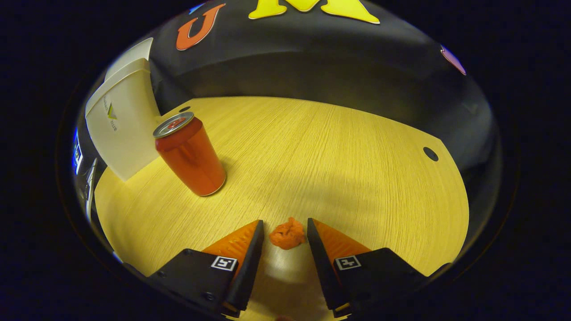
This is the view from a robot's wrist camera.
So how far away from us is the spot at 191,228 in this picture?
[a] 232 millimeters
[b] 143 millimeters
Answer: [b]
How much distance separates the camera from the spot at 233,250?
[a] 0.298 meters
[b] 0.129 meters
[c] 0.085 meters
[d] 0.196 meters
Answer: [c]
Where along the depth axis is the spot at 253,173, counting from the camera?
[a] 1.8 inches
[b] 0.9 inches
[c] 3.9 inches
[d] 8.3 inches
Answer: [d]
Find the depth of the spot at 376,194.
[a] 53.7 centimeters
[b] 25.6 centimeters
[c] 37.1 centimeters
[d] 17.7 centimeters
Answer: [d]
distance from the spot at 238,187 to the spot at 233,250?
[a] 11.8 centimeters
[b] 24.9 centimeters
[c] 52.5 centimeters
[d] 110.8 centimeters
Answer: [a]
